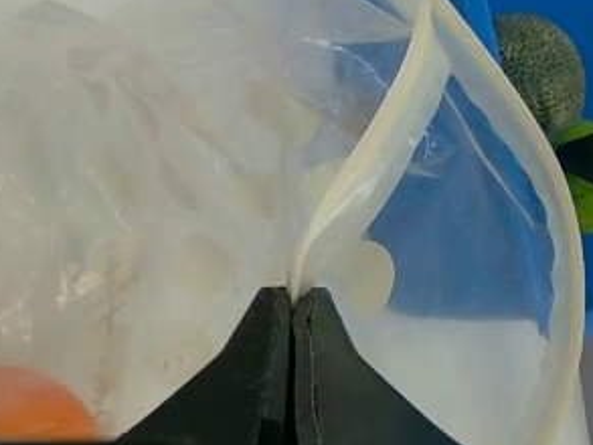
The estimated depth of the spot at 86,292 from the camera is 367 mm.
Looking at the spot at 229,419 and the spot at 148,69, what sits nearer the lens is the spot at 229,419.
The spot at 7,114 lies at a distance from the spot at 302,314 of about 263 mm.
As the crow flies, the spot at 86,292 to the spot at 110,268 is 18 mm.
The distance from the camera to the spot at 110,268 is 380 mm.
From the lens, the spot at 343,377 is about 99 mm away.
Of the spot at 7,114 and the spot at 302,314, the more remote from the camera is the spot at 7,114.
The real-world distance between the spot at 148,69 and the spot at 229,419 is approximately 358 mm.
